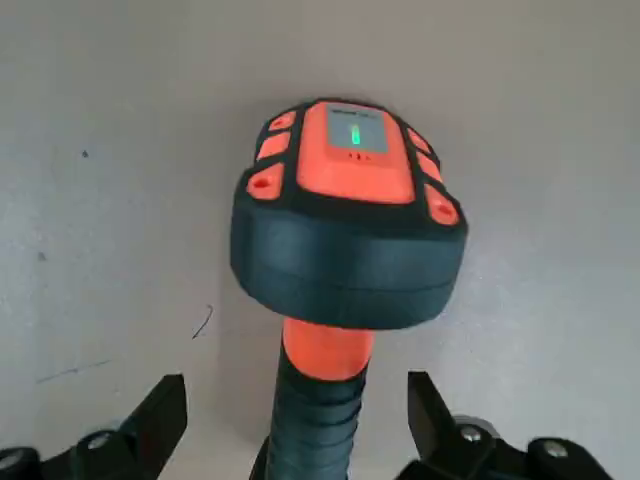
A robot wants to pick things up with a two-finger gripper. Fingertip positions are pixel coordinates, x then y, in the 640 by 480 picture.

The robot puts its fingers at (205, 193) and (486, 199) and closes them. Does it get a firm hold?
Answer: Yes

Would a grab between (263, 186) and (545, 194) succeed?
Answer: No

